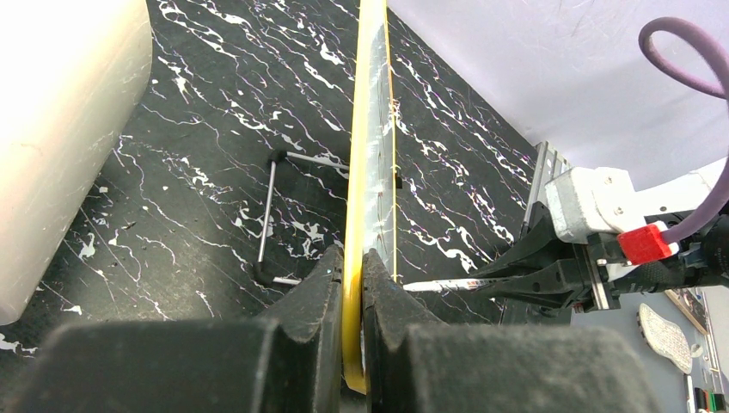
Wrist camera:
- Estimate the distance from the camera to the point near (268, 205). A rough figure will do. Don't use digits.
- Thirty-nine centimetres.
- How big is the sideways gap from the hand to the point near (268, 205), and which way? A rough figure will do. Don't use digits.
- Nine centimetres left.
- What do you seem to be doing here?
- You seem to be holding a long yellow-edged object upright while another gripper brings a thin stick up to it.
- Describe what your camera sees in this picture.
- A dark gripper holds a long yellow-edged object over a black surface with white marbled veins, with another black robotic gripper holding a thin pale stick on the right and a large cream-coloured rounded shape on the left.
